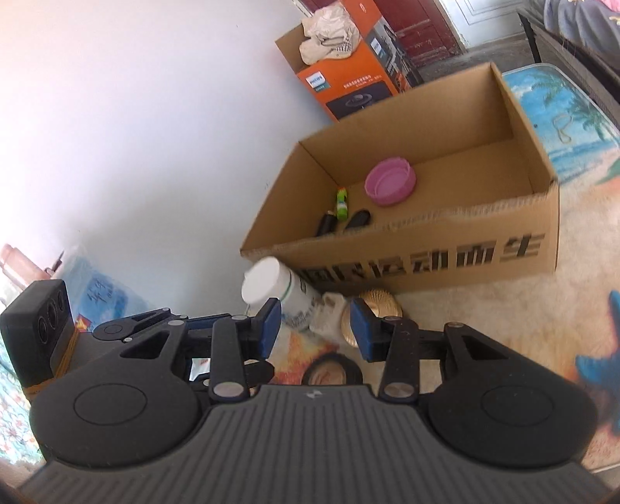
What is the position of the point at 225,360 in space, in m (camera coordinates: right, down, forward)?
(-0.023, 0.032, 0.069)

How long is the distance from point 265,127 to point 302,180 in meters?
0.956

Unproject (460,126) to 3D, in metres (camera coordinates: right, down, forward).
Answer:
(0.194, -0.147, 0.327)

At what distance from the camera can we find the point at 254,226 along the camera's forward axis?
1.186 ft

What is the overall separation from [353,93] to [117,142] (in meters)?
1.071

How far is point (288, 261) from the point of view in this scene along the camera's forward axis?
11.46 inches

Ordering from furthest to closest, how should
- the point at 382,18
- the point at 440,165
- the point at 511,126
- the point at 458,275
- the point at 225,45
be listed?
the point at 382,18 > the point at 225,45 > the point at 440,165 > the point at 511,126 > the point at 458,275

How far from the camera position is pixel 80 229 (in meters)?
0.672

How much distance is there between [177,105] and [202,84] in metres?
0.171

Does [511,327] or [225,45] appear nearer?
[511,327]

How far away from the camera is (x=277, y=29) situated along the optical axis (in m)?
1.431

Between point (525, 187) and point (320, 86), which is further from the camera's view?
point (320, 86)

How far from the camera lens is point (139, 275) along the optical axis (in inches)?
31.74

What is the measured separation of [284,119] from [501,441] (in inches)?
58.57

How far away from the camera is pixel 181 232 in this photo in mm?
934

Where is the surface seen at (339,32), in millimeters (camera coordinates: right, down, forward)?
(122, -957, 1098)

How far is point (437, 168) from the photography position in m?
0.364

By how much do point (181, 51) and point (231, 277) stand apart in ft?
3.257

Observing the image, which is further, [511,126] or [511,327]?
[511,126]

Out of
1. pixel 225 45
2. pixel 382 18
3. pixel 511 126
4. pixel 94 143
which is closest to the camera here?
pixel 511 126

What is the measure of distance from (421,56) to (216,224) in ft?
5.782

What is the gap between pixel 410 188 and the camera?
0.364m

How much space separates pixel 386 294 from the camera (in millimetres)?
255
